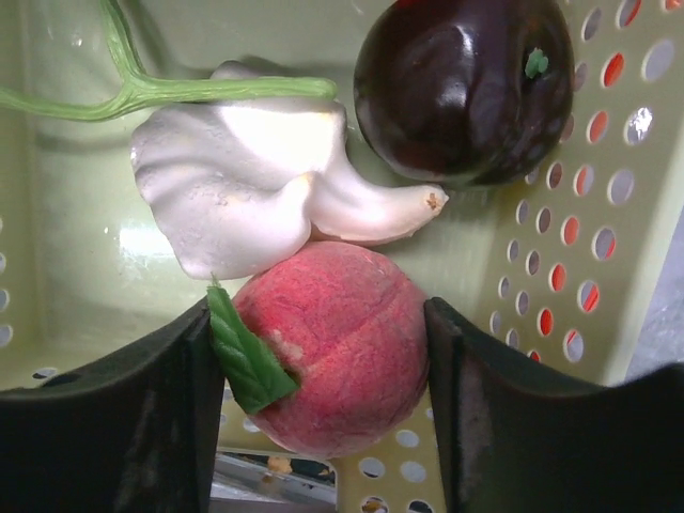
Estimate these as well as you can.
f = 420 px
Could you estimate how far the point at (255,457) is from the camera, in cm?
21.8 centimeters.
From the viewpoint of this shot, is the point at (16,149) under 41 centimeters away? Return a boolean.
True
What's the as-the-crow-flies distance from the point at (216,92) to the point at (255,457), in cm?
17.9 centimeters.
